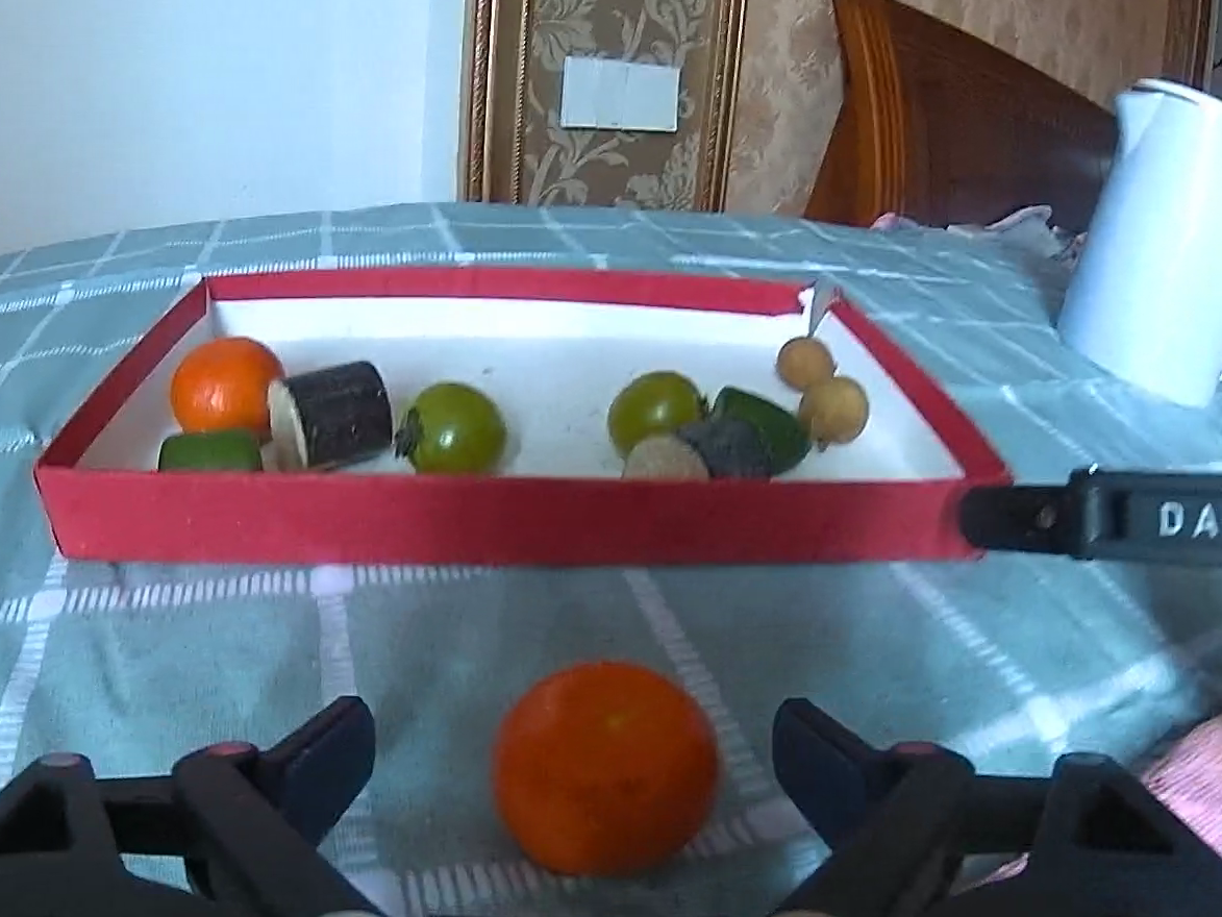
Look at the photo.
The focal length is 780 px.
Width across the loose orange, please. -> ~4cm
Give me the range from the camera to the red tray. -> ~21cm
